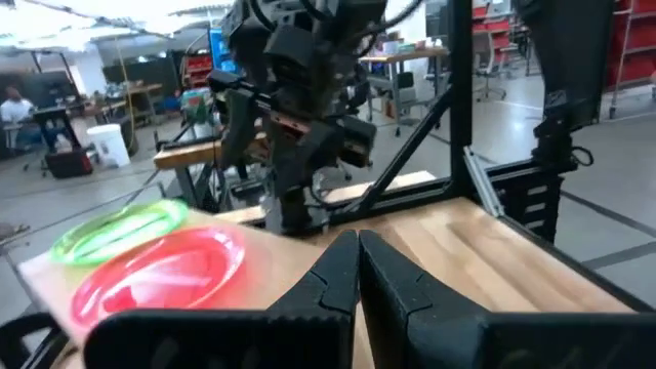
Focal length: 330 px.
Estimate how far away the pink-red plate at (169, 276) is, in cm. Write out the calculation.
Real size: about 16.6 cm
Opposite edges: (77, 290), (241, 260)
Size in pixels = sqrt((241 - 77)^2 + (290 - 260)^2) = 167 px
Distance from the camera = focal length * real size / size in pixels = 330 * 16.6 / 167 = 32.8 cm
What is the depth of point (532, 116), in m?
3.788
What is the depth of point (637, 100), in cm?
398.1
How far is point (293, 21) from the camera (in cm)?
35.4
